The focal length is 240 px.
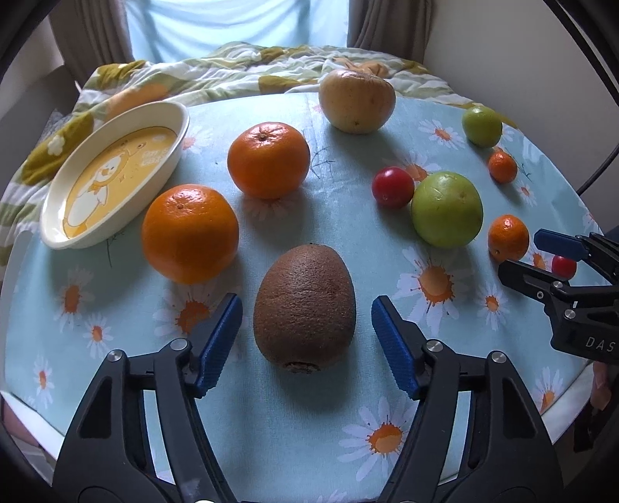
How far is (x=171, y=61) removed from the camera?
982mm

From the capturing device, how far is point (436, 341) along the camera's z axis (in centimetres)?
7.3

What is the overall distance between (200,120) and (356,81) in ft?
0.602

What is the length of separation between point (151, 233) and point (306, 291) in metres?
0.084

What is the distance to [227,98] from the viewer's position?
57.7 cm

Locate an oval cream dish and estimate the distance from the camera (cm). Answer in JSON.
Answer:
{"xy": [116, 170], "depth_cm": 18.9}

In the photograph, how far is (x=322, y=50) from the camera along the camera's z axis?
85.6cm

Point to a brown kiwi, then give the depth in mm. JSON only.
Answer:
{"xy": [305, 306], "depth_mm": 96}

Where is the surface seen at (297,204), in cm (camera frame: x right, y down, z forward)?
(-0.8, -2.3, 17.0)

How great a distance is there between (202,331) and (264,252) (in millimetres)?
76

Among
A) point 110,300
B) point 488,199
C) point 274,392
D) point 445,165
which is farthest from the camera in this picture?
point 445,165

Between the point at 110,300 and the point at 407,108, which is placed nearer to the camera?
the point at 110,300

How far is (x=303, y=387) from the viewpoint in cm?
10.8

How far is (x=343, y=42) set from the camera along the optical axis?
1123 mm

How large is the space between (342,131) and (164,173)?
168 mm

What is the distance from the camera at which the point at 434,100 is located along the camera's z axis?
616 millimetres

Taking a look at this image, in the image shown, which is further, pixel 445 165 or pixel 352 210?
pixel 445 165

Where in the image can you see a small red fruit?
(564, 266)

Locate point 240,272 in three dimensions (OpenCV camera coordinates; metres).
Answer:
(-0.042, 0.022, 0.143)

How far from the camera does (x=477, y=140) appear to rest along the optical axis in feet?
0.703
